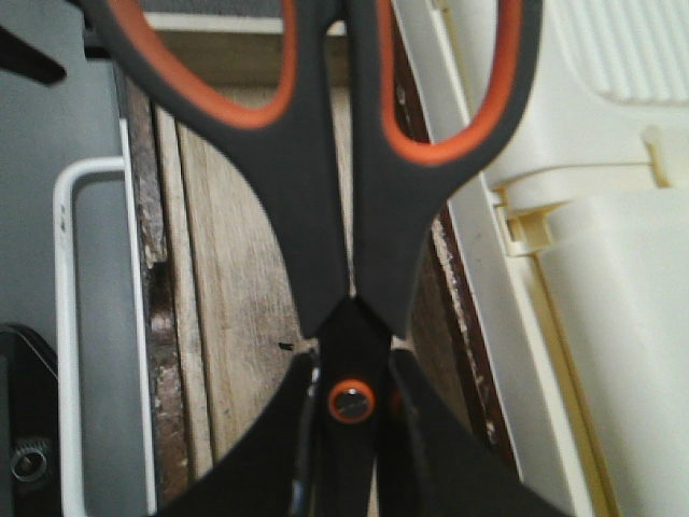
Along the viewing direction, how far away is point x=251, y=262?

28.4 centimetres

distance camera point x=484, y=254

24.8 centimetres

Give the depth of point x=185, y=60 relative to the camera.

30.4 centimetres

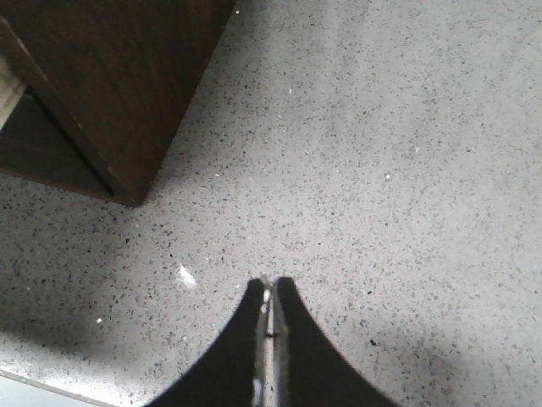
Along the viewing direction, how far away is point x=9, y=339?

24.4 centimetres

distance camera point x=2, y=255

26.7 centimetres

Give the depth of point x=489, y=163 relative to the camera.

29.0 centimetres

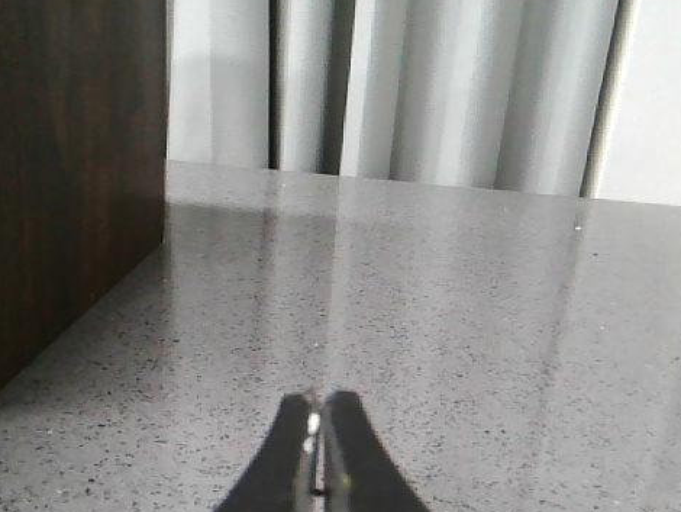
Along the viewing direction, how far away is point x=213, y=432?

29.8 centimetres

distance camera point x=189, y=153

76.7 centimetres

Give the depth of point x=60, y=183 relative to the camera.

33.6 centimetres

